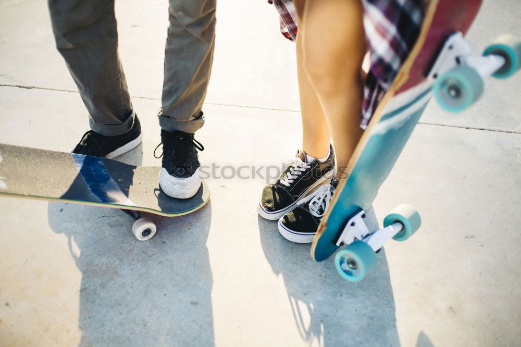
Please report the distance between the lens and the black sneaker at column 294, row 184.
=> The distance from the camera to the black sneaker at column 294, row 184 is 879 mm.
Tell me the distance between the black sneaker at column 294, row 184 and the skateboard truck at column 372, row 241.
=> The black sneaker at column 294, row 184 and the skateboard truck at column 372, row 241 sit about 252 mm from each other.
